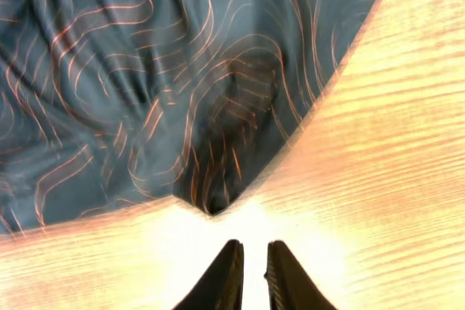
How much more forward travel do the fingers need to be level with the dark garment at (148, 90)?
12.8cm
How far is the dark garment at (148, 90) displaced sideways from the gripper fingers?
Left 7.6cm
